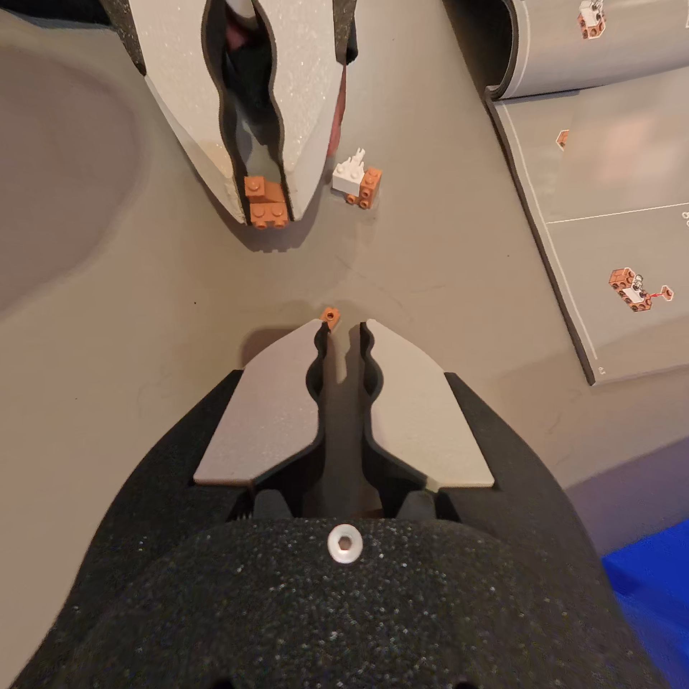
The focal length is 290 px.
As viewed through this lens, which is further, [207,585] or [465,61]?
[465,61]

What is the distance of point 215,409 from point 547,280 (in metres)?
0.18

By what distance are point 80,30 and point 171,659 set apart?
0.33m

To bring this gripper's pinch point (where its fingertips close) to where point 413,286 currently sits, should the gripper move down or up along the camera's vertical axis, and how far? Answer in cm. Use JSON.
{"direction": "up", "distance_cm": 2.3}

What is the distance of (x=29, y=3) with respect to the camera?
184mm

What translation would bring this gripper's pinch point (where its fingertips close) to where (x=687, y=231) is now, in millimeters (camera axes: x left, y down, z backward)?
(-207, -59, -30)

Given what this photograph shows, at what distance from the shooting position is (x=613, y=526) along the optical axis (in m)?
0.14

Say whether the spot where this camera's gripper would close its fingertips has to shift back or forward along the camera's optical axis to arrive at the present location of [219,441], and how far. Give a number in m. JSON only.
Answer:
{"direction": "back", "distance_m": 0.073}

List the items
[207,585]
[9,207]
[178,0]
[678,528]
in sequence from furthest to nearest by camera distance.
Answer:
1. [9,207]
2. [678,528]
3. [178,0]
4. [207,585]

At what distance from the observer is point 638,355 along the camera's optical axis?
155mm

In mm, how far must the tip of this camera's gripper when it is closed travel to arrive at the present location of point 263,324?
43

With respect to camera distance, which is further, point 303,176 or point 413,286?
point 413,286

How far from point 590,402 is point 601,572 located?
132 millimetres

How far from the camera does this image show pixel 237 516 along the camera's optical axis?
0.198 feet

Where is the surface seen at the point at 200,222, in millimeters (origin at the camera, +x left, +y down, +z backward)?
(82, -69, -164)

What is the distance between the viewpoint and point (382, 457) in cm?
6.9

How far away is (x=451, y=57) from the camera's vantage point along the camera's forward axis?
0.657 ft

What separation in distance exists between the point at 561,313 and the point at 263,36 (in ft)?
0.67

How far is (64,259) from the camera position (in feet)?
0.51

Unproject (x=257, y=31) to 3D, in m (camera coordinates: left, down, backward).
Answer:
(0.040, -0.143, -0.132)

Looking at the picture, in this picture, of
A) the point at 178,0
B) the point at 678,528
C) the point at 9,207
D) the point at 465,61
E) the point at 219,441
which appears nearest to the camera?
the point at 219,441

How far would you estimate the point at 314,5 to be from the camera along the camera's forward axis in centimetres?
9.7

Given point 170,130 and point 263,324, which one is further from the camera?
point 170,130

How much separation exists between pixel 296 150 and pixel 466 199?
0.11 meters

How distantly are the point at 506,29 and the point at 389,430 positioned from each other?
30.0 centimetres

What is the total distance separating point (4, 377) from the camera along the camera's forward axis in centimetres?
14.0

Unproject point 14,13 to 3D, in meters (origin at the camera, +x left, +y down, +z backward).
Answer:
(0.217, -0.218, -0.190)
